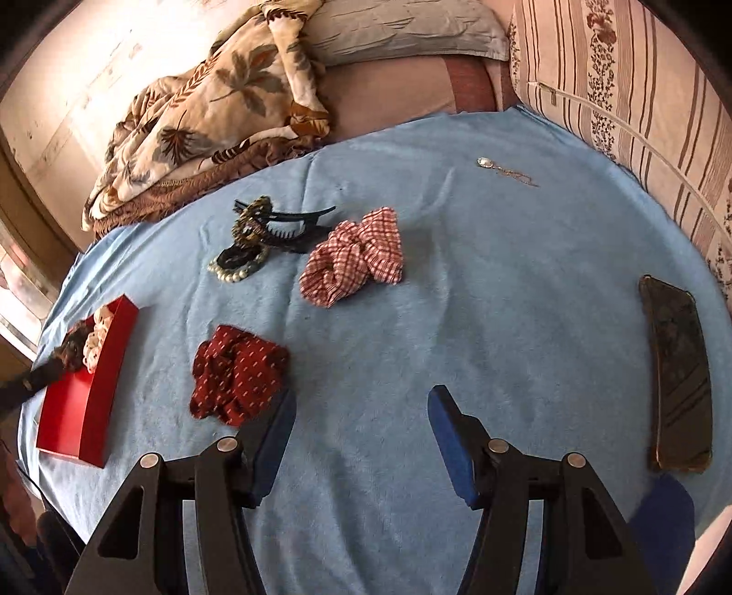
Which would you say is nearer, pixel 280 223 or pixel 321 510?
pixel 321 510

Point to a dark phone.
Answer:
(680, 380)

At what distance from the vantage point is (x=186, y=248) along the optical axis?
0.365m

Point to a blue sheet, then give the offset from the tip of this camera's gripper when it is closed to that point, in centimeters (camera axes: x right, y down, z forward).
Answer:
(480,320), offset (8.1, -3.3, 5.2)

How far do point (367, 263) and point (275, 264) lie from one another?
11.5 cm

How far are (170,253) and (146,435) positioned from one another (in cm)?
30.5

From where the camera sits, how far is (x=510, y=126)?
0.354 meters

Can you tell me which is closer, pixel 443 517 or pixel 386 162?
pixel 443 517

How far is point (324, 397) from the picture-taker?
181 mm

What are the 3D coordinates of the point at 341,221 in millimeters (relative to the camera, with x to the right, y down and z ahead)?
(-21, -101, 289)

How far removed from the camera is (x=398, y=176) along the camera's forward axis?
0.315m

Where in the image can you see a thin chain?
(505,170)

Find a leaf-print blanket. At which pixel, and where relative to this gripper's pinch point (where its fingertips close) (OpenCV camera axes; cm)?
(215, 106), offset (-26.6, -41.7, 22.3)

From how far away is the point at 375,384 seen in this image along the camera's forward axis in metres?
0.177

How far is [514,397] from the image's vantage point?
145 millimetres

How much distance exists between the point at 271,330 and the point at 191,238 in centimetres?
28.5

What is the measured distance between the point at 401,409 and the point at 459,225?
6.84 inches

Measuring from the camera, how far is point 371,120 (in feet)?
1.474

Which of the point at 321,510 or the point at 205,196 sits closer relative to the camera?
the point at 321,510

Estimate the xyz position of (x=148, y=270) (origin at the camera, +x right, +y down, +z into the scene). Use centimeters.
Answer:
(-36.2, -7.7, 37.2)

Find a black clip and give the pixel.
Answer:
(292, 226)

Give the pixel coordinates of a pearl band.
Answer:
(236, 267)

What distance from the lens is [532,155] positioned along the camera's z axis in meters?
0.288
